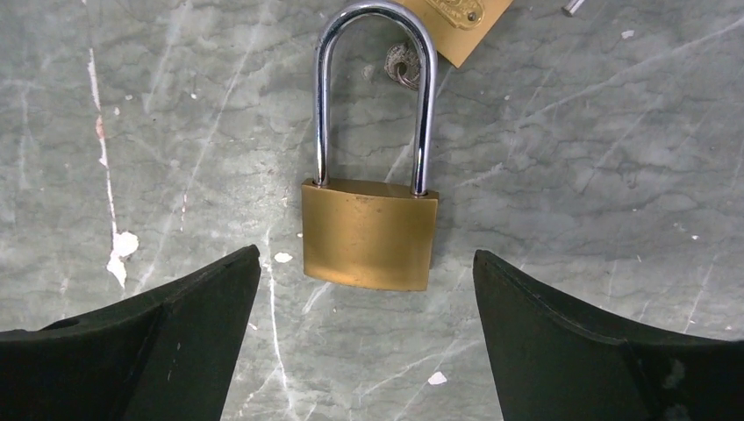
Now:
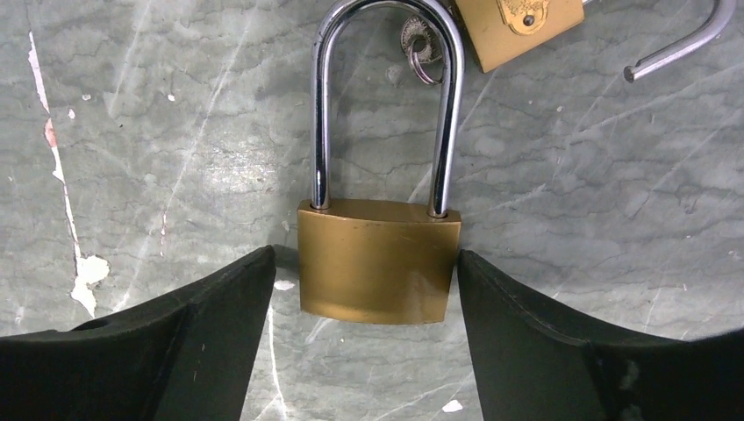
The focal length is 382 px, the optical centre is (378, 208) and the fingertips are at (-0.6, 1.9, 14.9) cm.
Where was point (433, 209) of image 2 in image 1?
[415, 187]
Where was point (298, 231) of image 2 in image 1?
[301, 204]
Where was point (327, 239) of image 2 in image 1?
[325, 210]
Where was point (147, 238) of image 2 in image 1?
[171, 215]
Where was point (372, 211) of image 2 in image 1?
[360, 188]
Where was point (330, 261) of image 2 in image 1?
[327, 230]
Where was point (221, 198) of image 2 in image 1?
[231, 179]
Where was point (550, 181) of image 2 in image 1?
[506, 161]
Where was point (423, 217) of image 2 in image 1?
[405, 193]
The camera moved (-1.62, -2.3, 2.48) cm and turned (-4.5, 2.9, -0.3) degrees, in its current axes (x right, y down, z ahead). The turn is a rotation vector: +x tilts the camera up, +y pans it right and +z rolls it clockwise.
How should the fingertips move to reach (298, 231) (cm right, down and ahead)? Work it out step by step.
In image 1: (301, 204)
Lens distortion: small
Corrected for the turn = (301, 204) rotated by (4.5, -2.9, 0.3) degrees = (280, 173)
Parallax in y = 173 − 231 = -58 px
Pixels from centre = 173 − 208 = -35 px
Depth = (focal length × move down − pixels from centre × move ahead) / parallax = (382 × (-2.3) − (-35) × 2.48) / (-58) = (-878.6 − (-86.8)) / (-58) = -791.8 / (-58) = 13.7 cm
Right of the camera = (x − centre x) × depth / focal length = (298 − 378) × 13.7 / 382 = -2.9 cm
Down from the camera = (y − centre y) × depth / focal length = (231 − 208) × 13.7 / 382 = 0.8 cm
Offset = (right, down, depth) − fingertips = (-2.9, 0.8, 13.7) − (-0.6, 1.9, 14.9) = (-2.3, -1.1, -1.2) cm
Between the fingers? maybe
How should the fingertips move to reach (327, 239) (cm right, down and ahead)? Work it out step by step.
In image 1: (325, 210)
Lens distortion: small
Corrected for the turn = (325, 210) rotated by (4.5, -2.9, 0.3) degrees = (305, 179)
Parallax in y = 179 − 239 = -60 px
Pixels from centre = 179 − 208 = -29 px
Depth = (focal length × move down − pixels from centre × move ahead) / parallax = (382 × (-2.3) − (-29) × 2.48) / (-60) = (-878.6 − (-71.92)) / (-60) = -806.68 / (-60) = 13.4 cm
Right of the camera = (x − centre x) × depth / focal length = (327 − 378) × 13.4 / 382 = -1.8 cm
Down from the camera = (y − centre y) × depth / focal length = (239 − 208) × 13.4 / 382 = 1.1 cm
Offset = (right, down, depth) − fingertips = (-1.8, 1.1, 13.4) − (-0.6, 1.9, 14.9) = (-1.2, -0.8, -1.5) cm
Between the fingers? maybe
